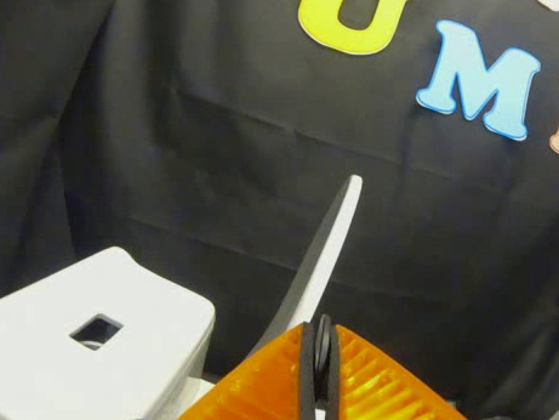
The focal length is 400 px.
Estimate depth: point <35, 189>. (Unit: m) Around 0.905 meters.
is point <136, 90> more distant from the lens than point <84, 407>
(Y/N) Y
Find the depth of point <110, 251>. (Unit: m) 0.532 meters from the camera.
